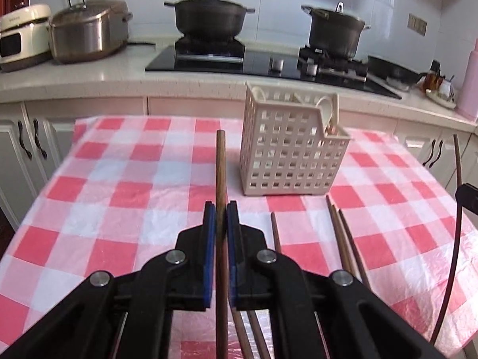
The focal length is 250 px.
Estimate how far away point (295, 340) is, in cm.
4.2
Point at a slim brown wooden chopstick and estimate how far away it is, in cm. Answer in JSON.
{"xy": [221, 138], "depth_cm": 17.1}
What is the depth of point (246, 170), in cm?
33.8
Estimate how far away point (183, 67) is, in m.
0.594
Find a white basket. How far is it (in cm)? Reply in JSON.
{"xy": [293, 138], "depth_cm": 30.3}
